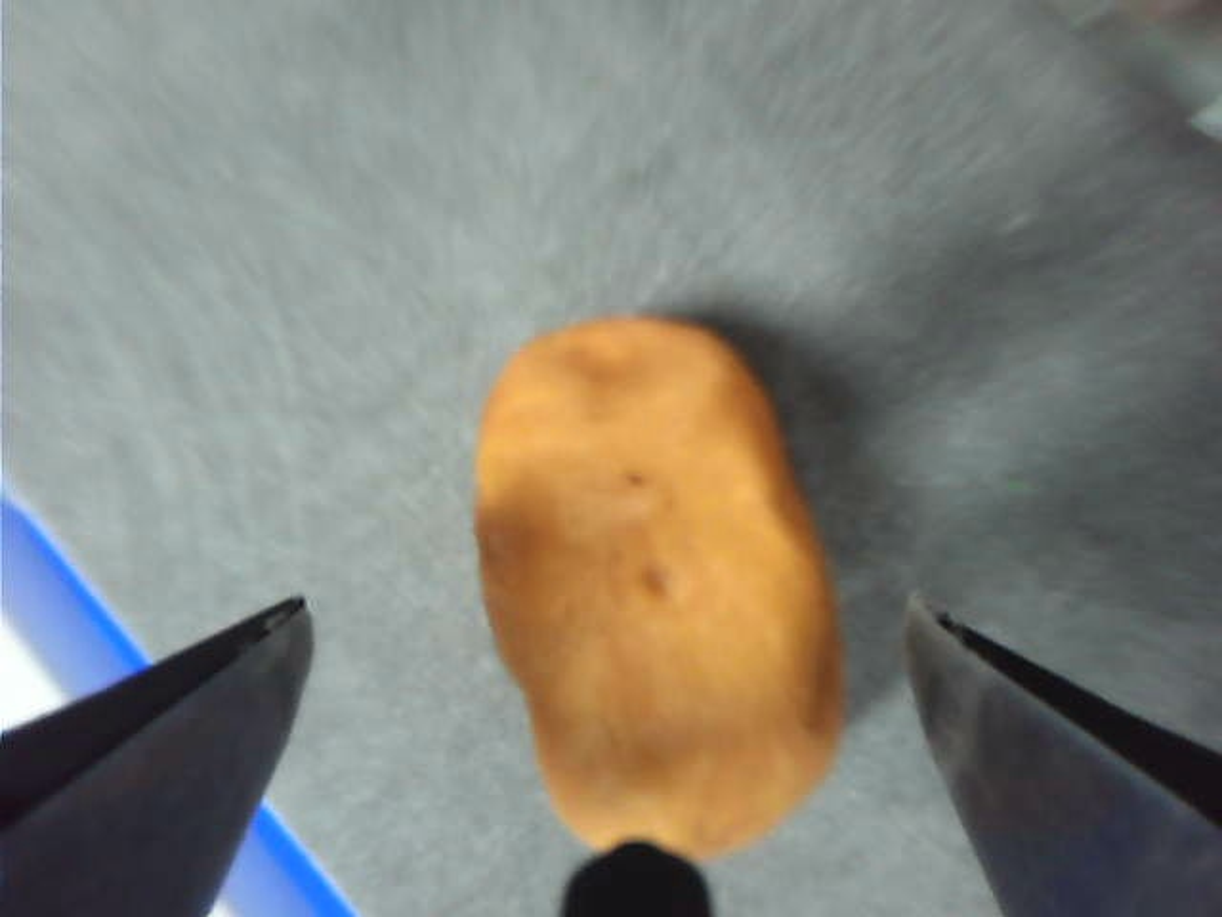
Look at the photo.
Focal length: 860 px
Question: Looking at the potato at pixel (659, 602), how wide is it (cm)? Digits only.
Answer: 5.7

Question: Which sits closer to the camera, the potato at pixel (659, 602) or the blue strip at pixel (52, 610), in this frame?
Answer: potato

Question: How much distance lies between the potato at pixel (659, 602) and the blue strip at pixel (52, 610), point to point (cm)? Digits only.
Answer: 15.8

